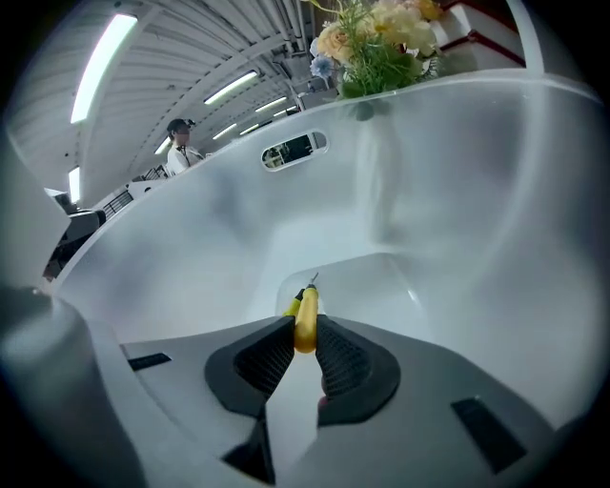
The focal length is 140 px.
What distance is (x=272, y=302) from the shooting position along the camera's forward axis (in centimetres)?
25.7

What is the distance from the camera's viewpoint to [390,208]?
0.661 feet

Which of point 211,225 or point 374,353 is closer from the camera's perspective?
point 374,353

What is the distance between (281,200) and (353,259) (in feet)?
0.54

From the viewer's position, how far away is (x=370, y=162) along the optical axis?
0.542 feet

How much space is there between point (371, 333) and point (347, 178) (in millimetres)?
182

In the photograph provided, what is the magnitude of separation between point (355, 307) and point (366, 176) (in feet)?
0.62

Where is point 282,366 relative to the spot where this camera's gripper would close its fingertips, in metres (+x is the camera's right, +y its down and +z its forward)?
(-0.009, 0.032, -0.022)

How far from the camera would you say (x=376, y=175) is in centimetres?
17.6

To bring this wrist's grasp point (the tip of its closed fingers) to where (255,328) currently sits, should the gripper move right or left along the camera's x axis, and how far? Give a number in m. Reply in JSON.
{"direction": "left", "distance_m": 0.024}

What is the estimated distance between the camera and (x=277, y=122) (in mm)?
132

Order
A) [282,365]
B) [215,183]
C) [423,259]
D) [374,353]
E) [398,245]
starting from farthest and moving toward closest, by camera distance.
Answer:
1. [398,245]
2. [423,259]
3. [215,183]
4. [282,365]
5. [374,353]

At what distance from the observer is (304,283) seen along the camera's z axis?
25.6 centimetres

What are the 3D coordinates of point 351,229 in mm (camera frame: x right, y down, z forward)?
(79, -30, 242)

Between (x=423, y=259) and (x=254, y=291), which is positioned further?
(x=254, y=291)

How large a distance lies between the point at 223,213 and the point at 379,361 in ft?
0.69

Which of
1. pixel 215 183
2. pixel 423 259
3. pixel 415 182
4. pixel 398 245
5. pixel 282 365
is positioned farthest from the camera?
pixel 398 245

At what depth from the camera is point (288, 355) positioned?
9.4cm

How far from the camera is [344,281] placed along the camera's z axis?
236 millimetres

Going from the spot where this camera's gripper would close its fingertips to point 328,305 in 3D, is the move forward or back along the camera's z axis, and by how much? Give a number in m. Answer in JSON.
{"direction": "forward", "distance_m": 0.111}

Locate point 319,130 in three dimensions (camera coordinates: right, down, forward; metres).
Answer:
(0.016, -0.134, 0.139)

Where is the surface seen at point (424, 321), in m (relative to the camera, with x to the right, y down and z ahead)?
(0.161, 0.102, 0.150)

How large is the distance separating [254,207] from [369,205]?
0.566ft

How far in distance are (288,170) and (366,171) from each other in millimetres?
105

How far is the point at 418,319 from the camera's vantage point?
156mm

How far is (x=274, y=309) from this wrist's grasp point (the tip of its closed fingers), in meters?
0.16

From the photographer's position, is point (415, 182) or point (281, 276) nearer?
point (415, 182)
